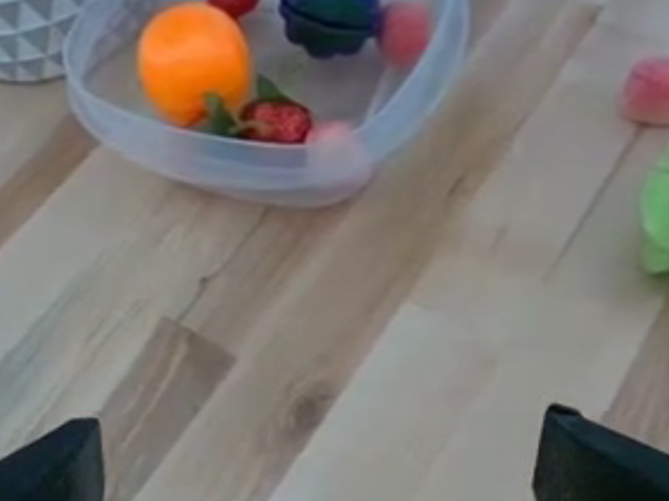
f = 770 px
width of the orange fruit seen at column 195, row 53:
2.0 inches
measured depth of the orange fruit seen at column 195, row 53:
13.4 inches
